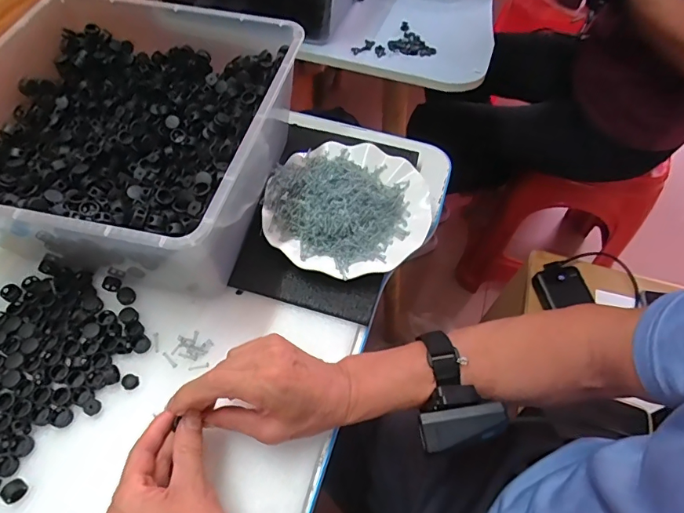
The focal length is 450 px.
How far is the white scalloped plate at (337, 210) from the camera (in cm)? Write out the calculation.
Edges: (261, 210), (431, 210)
Actual size: about 19.4 cm
Apparent size = 431 - 261 = 170 px
Depth = focal length * actual size / apparent size = 450 * 19.4 / 170 = 51.4 cm
